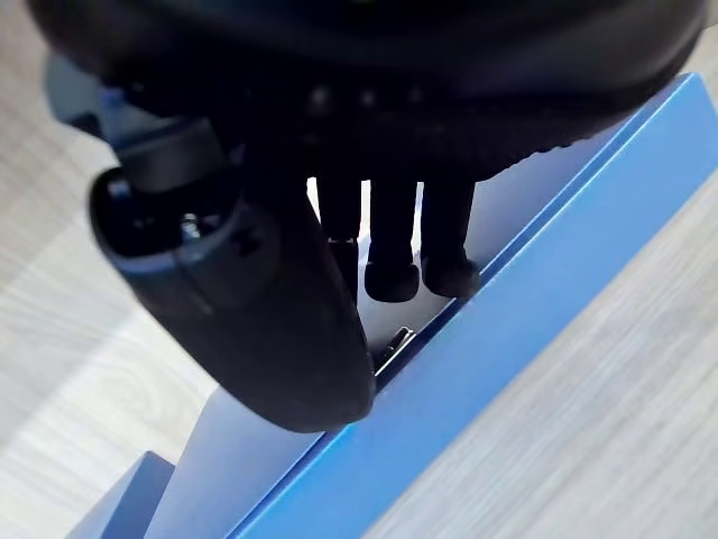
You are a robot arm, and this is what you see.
[request] Say the depth of the cabinet shelf at pixel (539,272).
Options: 42 centimeters | 23 centimeters | 12 centimeters | 78 centimeters
[reply] 12 centimeters
[request] Tell me which of the spot at (359,399) and the spot at (126,274) is more distant from the lens.
Options: the spot at (126,274) | the spot at (359,399)
[reply] the spot at (359,399)
[request] Need depth of the spot at (321,274) from the camera.
Options: 4 centimeters | 6 centimeters | 3 centimeters
[reply] 6 centimeters
[request] depth from camera for the spot at (30,392)
Options: 30 centimeters | 66 centimeters | 14 centimeters
[reply] 30 centimeters
[request] Does the gap between the lens and the spot at (301,334) exceed 3 centimeters?
Options: Yes | No
[reply] Yes
[request] Is the spot at (223,17) nearer the camera than the spot at (595,131), or is it the reverse?
Options: the spot at (595,131) | the spot at (223,17)
[reply] the spot at (223,17)
[request] How far is the cabinet shelf at pixel (539,272) away from the spot at (223,17)?
Options: 1 centimeter | 3 centimeters | 12 centimeters | 6 centimeters
[reply] 12 centimeters
